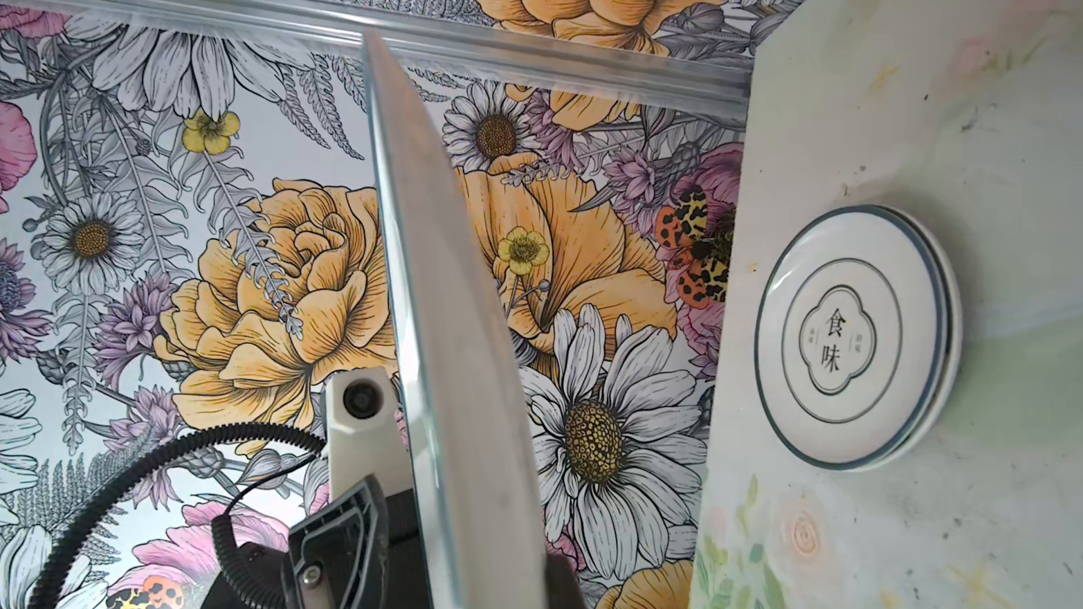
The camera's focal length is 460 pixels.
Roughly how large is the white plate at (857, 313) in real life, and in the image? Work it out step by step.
True size ≈ 17.1 cm
Edge pixels: (857, 206), (857, 468)
Size in pixels = 468 - 206 = 262 px
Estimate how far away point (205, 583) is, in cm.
58.1
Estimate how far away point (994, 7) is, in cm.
27.7
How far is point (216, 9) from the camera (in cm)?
56.3
